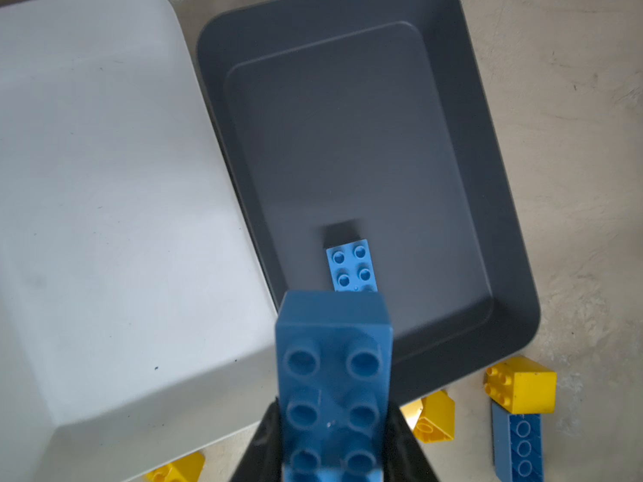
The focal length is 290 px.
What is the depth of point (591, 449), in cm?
27.9
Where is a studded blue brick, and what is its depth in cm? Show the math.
Location: (334, 330)
Edge pixels: (279, 402), (387, 402)
Size in the image = 387 - 279 = 108 px
Physical size ≈ 3.0 cm
Distance = focal length × physical size / size in the image = 290 × 3.0 / 108 = 8.1 cm
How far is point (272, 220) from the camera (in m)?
0.22
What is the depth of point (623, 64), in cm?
27.4
